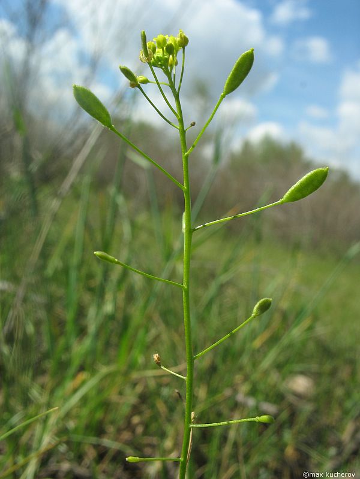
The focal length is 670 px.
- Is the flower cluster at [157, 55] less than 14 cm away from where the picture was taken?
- Yes.
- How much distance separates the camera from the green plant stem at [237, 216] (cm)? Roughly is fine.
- 10 cm.
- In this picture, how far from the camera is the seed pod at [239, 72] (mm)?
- 94 mm.
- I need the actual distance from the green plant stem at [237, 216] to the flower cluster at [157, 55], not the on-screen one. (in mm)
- 26 mm.
